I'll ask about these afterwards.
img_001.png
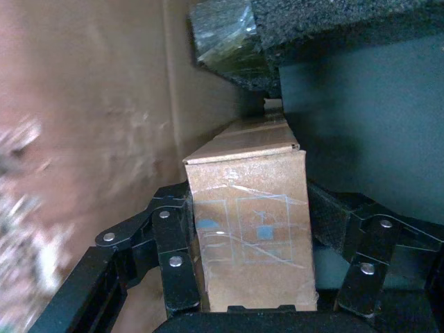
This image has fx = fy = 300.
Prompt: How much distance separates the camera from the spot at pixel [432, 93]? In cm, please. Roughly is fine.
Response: 25

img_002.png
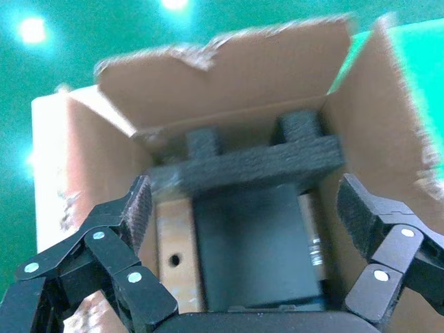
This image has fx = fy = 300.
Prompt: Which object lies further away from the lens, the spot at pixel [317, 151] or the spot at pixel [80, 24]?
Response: spot at pixel [80, 24]

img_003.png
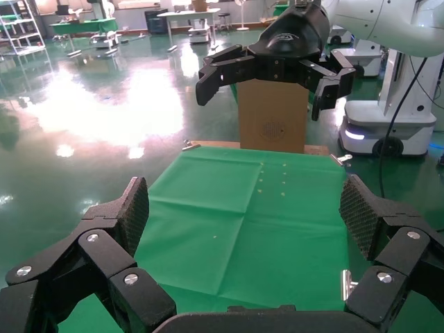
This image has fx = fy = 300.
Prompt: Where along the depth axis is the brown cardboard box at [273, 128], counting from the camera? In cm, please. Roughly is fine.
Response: 207

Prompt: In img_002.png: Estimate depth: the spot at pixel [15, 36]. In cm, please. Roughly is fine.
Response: 52

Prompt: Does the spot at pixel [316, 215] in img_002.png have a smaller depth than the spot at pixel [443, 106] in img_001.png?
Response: No

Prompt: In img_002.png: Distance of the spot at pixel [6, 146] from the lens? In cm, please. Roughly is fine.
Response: 49

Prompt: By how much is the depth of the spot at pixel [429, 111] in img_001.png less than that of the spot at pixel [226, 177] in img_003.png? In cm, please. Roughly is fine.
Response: 80

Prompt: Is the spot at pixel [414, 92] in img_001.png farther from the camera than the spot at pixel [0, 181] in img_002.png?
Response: No

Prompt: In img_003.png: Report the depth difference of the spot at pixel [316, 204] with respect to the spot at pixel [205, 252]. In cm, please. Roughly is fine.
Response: 15

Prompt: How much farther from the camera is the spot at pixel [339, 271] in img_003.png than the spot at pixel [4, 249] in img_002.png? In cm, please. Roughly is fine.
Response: 24

